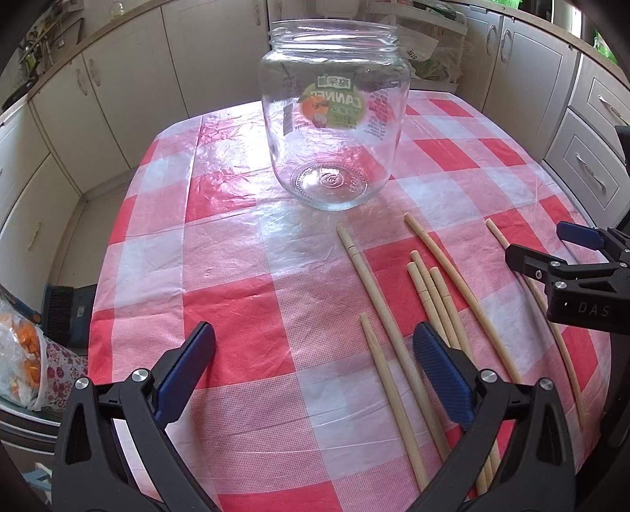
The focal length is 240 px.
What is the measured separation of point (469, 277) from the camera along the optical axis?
5.09 inches

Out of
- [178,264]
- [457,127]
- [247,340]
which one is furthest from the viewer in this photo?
[457,127]

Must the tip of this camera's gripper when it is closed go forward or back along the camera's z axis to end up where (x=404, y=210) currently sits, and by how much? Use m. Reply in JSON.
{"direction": "forward", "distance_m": 0.031}

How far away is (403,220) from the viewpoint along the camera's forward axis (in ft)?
0.511

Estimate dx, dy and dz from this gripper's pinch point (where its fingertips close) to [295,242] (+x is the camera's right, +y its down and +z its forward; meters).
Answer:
(-0.010, -0.043, 0.016)

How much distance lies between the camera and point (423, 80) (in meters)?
0.628

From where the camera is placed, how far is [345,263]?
0.138 m

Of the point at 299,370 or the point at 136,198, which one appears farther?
the point at 136,198

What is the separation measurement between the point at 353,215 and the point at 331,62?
0.324ft

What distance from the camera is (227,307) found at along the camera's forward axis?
12.3cm

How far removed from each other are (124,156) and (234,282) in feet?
3.773

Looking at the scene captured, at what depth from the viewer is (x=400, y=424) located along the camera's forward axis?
0.285 feet

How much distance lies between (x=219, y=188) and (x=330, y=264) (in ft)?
0.361

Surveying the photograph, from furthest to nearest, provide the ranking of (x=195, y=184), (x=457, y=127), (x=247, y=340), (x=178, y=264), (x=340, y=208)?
1. (x=457, y=127)
2. (x=195, y=184)
3. (x=340, y=208)
4. (x=178, y=264)
5. (x=247, y=340)

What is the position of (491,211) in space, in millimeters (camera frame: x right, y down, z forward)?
(149, -38, 161)

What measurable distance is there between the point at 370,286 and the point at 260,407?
8.3 centimetres

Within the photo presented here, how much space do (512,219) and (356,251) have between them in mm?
151

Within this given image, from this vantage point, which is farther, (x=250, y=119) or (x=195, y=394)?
(x=250, y=119)

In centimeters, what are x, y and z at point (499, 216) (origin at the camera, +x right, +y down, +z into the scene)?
(15.6, -3.4, 15.8)

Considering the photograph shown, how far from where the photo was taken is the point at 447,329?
0.110 meters

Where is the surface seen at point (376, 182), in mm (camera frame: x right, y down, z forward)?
(42, -49, 151)

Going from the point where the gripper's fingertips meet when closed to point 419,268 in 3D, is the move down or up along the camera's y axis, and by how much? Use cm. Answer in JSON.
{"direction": "up", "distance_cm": 2.8}

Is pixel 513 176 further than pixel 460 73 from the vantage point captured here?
No

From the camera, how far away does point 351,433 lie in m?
0.087

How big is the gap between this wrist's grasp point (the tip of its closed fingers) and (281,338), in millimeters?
23

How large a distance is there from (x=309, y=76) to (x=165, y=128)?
103.3 centimetres

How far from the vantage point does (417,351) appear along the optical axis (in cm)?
10.4
